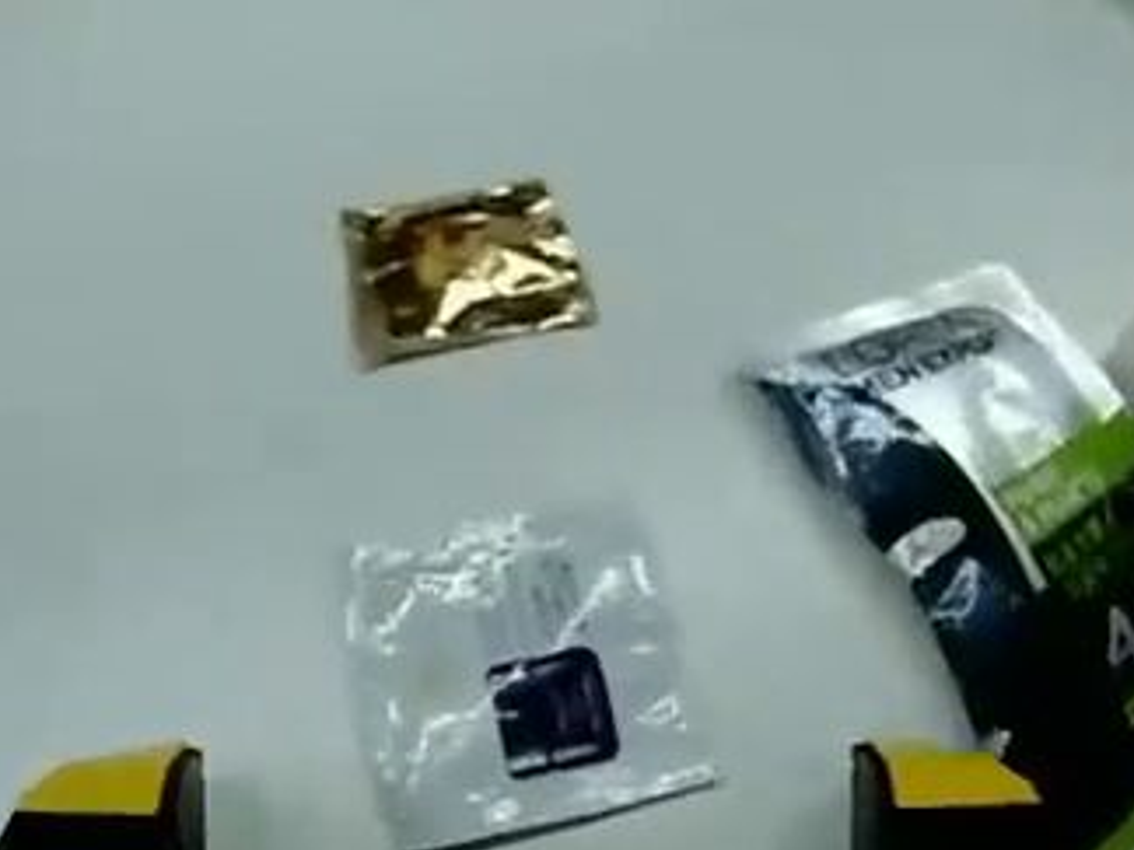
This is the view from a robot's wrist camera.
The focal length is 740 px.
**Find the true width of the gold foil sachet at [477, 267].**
2.5 inches

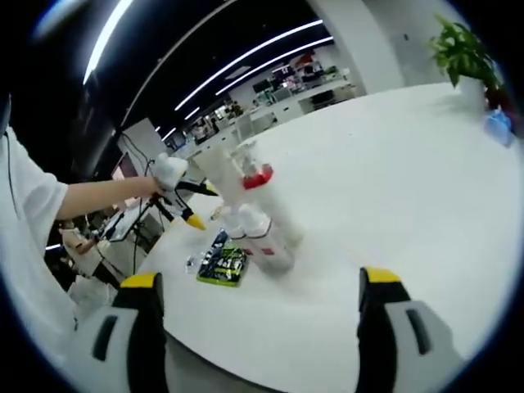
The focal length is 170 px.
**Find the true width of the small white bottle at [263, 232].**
1.5 inches

